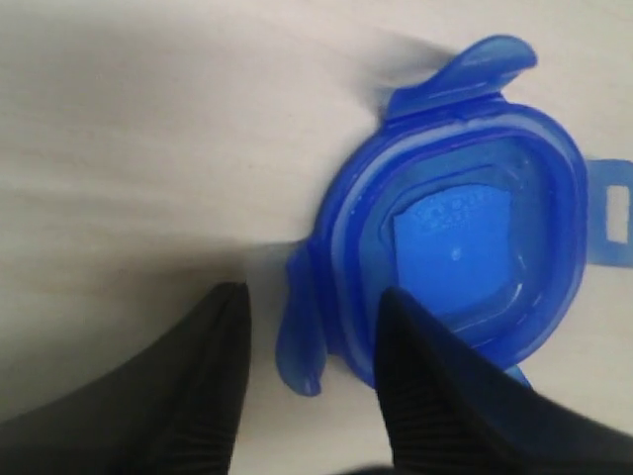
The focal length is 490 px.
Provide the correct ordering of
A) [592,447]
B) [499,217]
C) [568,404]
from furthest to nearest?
[568,404] > [499,217] > [592,447]

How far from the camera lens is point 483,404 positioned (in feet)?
0.237

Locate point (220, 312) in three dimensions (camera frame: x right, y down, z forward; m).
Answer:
(-0.020, 0.020, 0.102)

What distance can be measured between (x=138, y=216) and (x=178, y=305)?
0.025 m

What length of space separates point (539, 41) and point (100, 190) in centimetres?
12.2

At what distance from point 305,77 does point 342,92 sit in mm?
10

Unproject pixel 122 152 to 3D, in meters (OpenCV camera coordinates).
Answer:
(-0.043, -0.014, 0.109)

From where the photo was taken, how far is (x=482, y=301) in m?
0.149

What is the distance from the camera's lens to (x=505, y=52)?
0.124 metres

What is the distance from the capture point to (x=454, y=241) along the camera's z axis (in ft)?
0.460

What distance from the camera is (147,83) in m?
0.107

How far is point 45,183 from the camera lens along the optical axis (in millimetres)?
105

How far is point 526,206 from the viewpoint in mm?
145

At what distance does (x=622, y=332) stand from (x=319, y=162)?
136 mm

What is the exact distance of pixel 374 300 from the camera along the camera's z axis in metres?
0.136

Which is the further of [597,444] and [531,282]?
[531,282]

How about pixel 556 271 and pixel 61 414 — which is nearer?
pixel 61 414

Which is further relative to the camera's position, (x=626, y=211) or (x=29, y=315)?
(x=626, y=211)

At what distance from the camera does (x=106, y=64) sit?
0.340 feet

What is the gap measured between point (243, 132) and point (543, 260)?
100 millimetres

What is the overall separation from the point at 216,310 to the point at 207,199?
2.8 cm

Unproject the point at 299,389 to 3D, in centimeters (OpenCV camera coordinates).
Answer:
(-0.4, 4.9, 13.6)

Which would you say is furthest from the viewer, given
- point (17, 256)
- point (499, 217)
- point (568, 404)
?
point (568, 404)
